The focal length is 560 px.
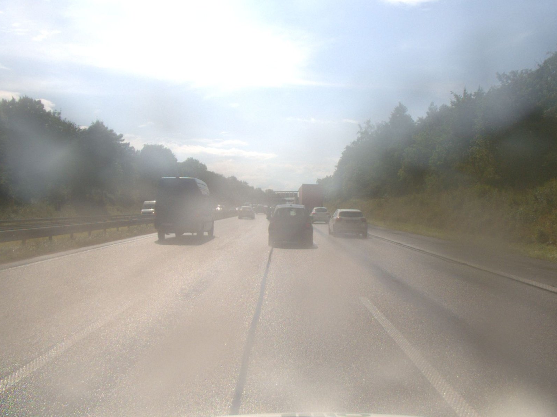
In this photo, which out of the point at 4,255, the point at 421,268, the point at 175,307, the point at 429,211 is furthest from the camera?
the point at 429,211

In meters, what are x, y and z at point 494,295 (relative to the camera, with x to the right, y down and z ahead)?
(3.73, 1.45, 9.63)

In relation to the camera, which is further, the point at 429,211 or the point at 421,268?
the point at 429,211

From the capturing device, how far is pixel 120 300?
9.03m

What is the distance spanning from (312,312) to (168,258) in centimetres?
884

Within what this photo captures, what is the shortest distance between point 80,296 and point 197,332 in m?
3.48

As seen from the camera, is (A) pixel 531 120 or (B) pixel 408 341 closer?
(B) pixel 408 341

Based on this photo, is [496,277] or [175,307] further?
[496,277]

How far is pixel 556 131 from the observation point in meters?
35.9

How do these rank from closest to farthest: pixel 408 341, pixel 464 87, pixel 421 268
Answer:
pixel 408 341 < pixel 421 268 < pixel 464 87

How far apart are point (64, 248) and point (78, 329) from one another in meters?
12.7

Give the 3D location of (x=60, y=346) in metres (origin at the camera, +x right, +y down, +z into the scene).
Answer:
(-2.28, 1.38, 5.97)

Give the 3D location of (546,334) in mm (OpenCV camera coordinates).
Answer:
(3236, 1454, 6695)

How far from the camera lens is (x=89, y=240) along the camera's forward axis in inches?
839

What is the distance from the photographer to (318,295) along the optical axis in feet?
32.5

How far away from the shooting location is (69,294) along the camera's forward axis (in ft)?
31.6

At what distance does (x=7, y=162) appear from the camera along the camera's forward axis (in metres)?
76.6

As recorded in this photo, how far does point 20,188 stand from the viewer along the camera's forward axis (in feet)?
237

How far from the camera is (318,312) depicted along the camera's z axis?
8.02 m

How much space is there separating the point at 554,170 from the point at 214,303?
29.0m

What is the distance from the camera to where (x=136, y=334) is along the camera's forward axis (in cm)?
667

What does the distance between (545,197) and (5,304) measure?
2575cm

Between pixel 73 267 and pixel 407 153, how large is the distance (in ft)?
194
